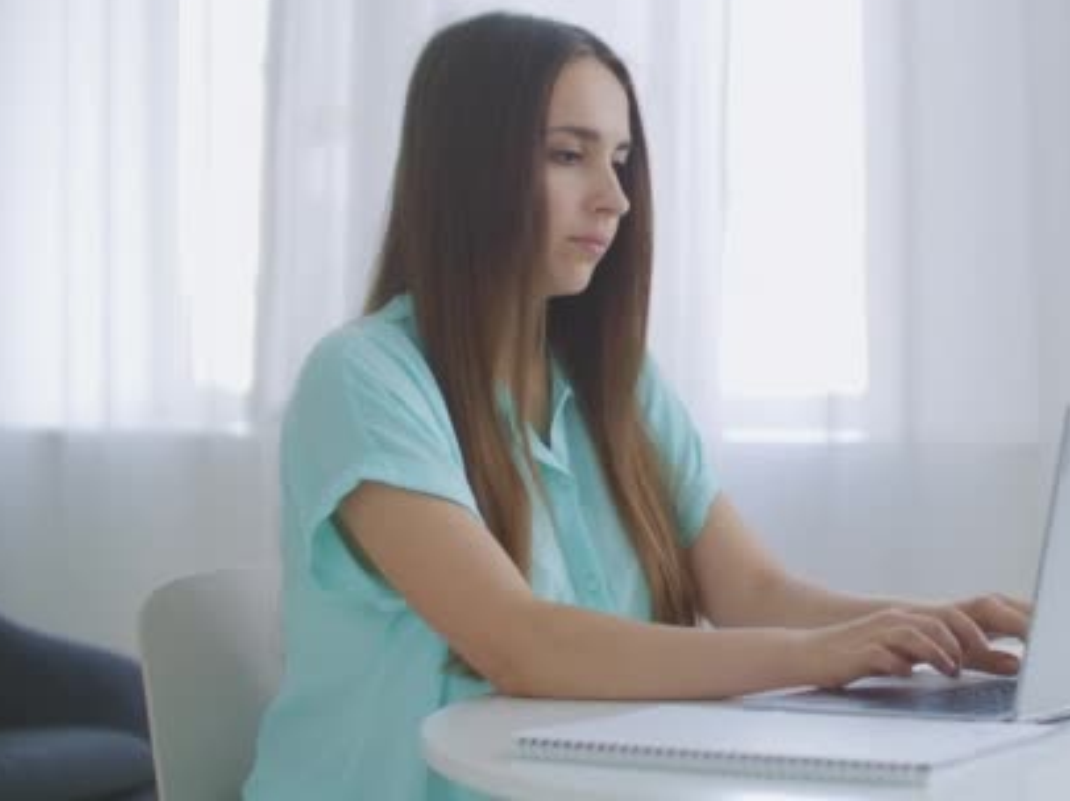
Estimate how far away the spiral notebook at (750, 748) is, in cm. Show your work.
Edge pixels: (518, 751), (1049, 728)
Physical size: about 32.9 cm
Size in the image = sqrt((1049 - 518)^2 + (751 - 728)^2) = 531 px
Focal length: about 3440 px
Distance from the camera = focal length * physical size / size in the image = 3440 * 32.9 / 531 = 213.1 cm
